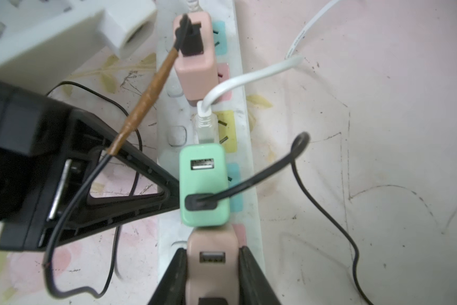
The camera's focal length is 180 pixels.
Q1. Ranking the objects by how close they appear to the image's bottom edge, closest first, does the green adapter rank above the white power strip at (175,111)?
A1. yes

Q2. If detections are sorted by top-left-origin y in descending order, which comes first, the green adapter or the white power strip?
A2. the green adapter

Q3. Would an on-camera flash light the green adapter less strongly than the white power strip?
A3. no

